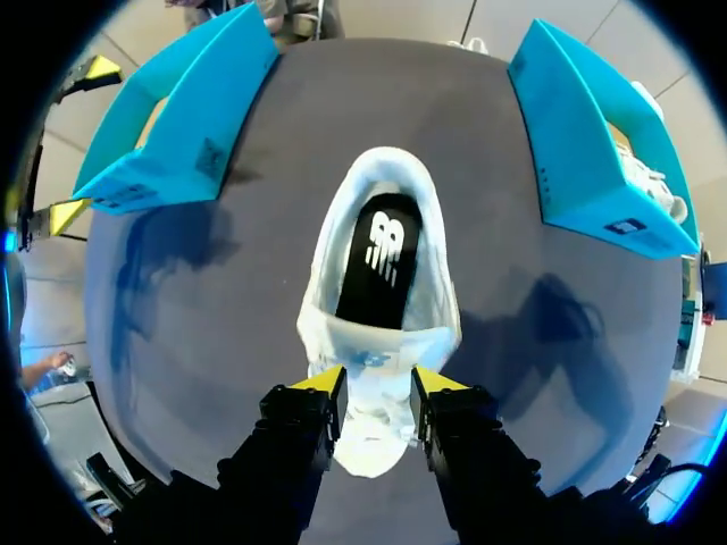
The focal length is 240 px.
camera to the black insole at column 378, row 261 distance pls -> 19.8 centimetres
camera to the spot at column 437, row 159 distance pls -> 24.5 centimetres
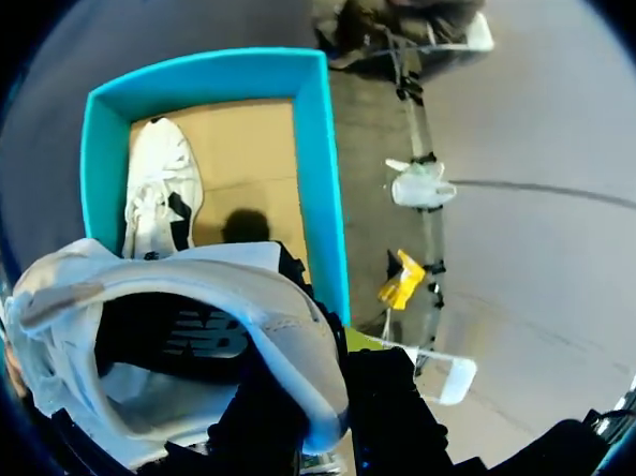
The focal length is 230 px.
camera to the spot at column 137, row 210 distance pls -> 20.2 centimetres
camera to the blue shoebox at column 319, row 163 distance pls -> 26.7 centimetres
